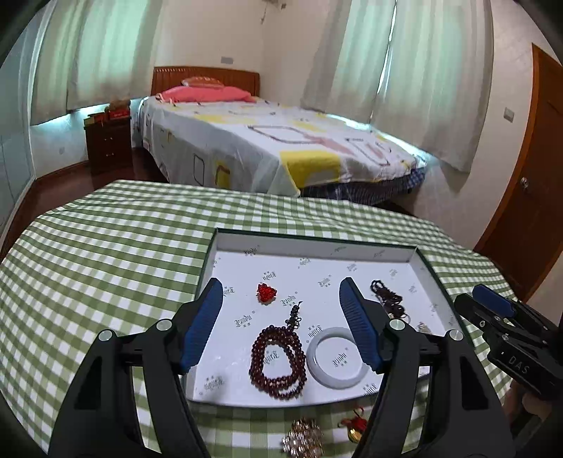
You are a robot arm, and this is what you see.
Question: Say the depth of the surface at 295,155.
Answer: It's 0.502 m away.

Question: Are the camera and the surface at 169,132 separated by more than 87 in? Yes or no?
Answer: No.

